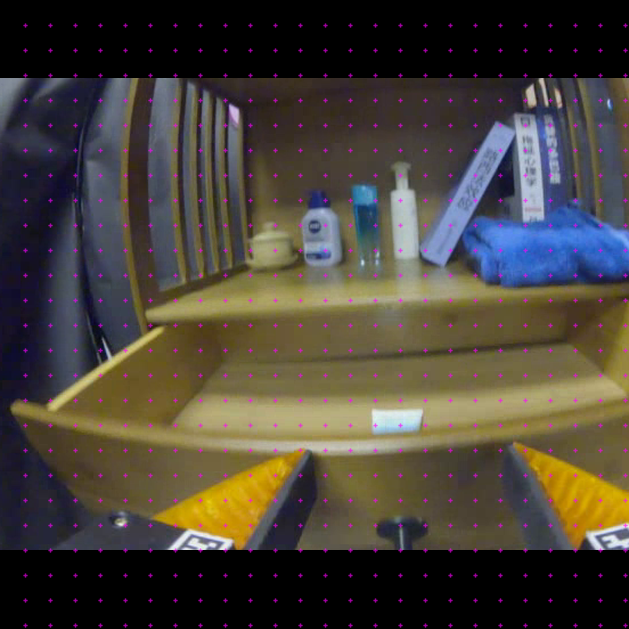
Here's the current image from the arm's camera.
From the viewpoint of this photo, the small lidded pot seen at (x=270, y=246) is 62.3 cm away.
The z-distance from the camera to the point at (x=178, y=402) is 39.7 cm.
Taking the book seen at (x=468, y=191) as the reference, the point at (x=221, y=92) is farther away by 8.1 cm.
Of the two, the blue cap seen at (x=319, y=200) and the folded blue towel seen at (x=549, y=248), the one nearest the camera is the folded blue towel.
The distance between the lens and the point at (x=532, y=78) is 43.6 cm.
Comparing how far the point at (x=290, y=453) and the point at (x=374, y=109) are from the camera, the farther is the point at (x=374, y=109).
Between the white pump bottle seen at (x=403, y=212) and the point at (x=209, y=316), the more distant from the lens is the white pump bottle seen at (x=403, y=212).
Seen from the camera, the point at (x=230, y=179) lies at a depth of 68.3 cm.
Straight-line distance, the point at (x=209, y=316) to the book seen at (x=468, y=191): 38.5 cm.
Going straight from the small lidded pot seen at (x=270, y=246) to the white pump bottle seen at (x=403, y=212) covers 23.4 cm.
